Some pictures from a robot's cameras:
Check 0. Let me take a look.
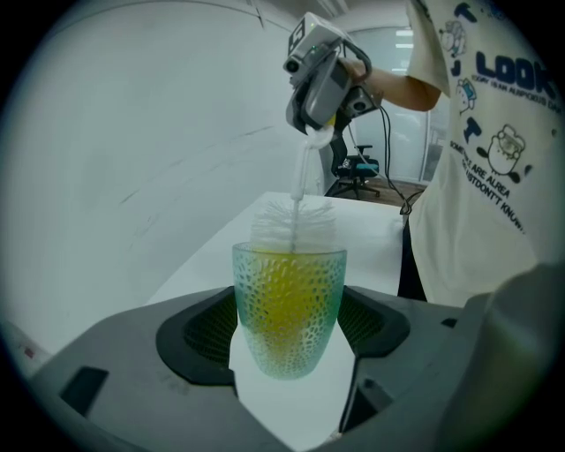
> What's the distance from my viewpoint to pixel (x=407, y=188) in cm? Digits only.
163.9
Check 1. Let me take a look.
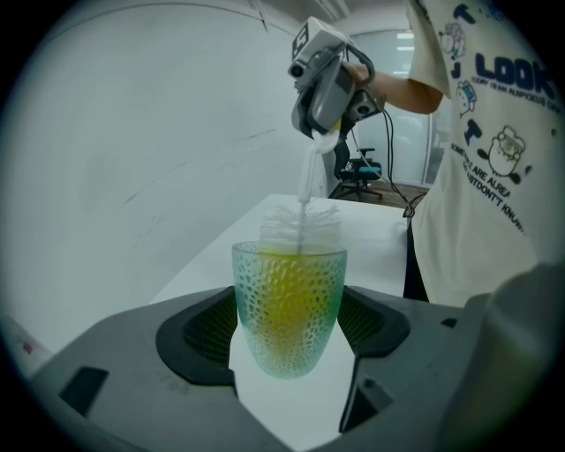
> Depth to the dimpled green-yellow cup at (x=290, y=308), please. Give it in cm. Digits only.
5.4
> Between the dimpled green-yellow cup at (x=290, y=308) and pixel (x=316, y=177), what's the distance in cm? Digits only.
147.4
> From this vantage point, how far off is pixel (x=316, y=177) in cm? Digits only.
137.9
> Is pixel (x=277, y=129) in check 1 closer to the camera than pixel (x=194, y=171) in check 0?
No.
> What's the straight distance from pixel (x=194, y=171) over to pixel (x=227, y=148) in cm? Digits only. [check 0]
23.2
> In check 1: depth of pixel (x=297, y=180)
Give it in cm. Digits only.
118.3
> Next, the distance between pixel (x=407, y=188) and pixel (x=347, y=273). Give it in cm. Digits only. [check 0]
236.2
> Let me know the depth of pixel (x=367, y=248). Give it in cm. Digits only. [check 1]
31.3
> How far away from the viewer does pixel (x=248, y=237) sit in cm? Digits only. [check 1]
46.4
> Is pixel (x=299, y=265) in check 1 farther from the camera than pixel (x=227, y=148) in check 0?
No.
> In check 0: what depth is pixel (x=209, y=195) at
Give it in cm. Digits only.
64.1
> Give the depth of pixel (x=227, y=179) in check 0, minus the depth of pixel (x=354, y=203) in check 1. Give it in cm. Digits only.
24.6
